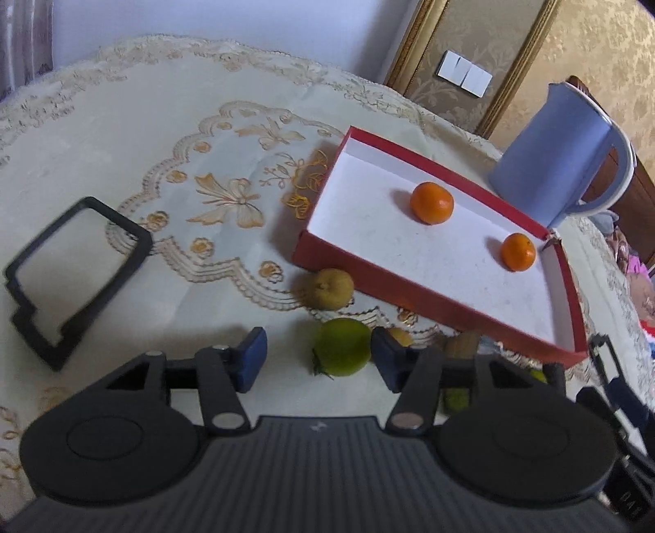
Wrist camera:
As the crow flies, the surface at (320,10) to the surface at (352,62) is 0.199 metres.
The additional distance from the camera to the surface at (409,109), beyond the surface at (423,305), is 0.330 metres.
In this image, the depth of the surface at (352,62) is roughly 0.805 metres.
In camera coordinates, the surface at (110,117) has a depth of 0.273 metres.
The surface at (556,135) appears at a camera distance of 0.318 metres.
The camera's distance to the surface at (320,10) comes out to 0.675 metres.
